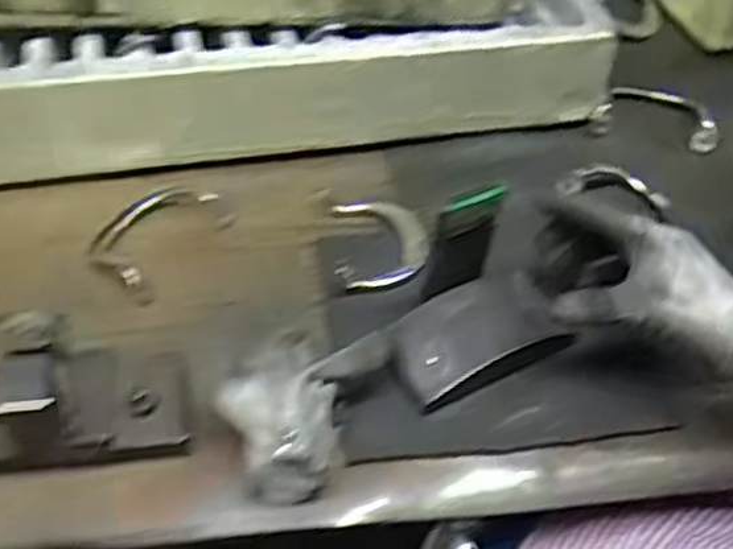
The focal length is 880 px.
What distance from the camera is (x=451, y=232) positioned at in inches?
20.08

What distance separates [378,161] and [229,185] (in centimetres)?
11.8

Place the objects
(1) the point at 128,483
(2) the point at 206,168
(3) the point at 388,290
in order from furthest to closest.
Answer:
(2) the point at 206,168
(3) the point at 388,290
(1) the point at 128,483

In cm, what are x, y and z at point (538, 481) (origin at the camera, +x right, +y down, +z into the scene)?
(10.3, 12.4, 52.2)

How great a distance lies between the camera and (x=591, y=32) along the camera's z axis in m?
0.672

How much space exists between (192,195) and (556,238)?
0.882 feet

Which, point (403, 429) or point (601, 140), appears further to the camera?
point (601, 140)

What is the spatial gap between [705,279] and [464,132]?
0.885 feet

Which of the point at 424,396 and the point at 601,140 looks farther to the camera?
the point at 601,140

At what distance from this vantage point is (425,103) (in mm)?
673

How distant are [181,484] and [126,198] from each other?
255 mm

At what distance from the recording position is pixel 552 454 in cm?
52.8

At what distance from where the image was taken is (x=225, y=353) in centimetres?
53.8

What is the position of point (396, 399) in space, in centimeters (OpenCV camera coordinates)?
(1.9, 7.6, 53.6)

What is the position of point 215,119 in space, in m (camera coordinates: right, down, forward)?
(-0.109, -0.113, 0.642)

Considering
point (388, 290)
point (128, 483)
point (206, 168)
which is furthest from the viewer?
point (206, 168)

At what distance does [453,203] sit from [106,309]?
0.240 m

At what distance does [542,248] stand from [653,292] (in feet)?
0.309

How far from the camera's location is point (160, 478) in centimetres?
50.4

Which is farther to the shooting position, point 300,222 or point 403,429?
point 300,222

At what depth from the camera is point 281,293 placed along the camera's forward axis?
23.65 inches

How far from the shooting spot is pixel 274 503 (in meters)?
0.493

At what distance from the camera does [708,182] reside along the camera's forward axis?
0.705 meters
